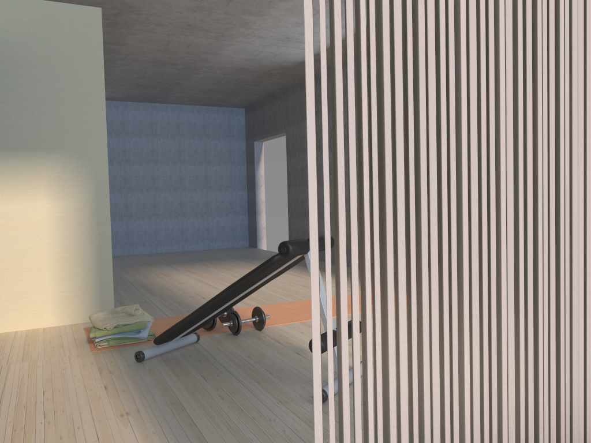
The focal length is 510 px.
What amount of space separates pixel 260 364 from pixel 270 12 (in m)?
3.52

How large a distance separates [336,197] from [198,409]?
168 cm

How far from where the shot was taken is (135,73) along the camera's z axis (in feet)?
23.7

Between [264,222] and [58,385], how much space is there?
24.1 ft

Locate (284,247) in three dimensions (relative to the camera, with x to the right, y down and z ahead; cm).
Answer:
(-5, 13, 246)

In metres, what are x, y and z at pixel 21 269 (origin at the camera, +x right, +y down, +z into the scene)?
(-2.08, 0.36, 3.90)

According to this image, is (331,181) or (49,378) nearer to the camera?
(49,378)

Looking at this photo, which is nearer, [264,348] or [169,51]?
[264,348]

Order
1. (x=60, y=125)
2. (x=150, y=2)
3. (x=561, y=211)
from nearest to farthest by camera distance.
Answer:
1. (x=561, y=211)
2. (x=60, y=125)
3. (x=150, y=2)

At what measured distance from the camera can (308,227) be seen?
796 centimetres

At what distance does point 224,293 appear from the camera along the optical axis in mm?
2736

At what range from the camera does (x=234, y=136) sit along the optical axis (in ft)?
33.2

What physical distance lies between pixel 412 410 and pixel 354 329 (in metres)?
0.25

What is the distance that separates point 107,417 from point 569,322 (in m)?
1.91

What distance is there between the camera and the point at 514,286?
1.27 meters

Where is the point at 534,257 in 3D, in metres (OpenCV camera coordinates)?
(0.60, 0.09, 1.28)

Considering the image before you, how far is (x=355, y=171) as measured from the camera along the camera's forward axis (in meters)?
1.02

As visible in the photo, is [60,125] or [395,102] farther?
[60,125]

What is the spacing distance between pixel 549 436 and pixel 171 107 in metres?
9.17

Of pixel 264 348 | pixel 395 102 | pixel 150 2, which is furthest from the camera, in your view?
pixel 150 2

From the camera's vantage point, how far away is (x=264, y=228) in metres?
9.97

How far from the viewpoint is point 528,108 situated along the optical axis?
124cm

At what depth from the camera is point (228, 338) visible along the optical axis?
11.6 feet
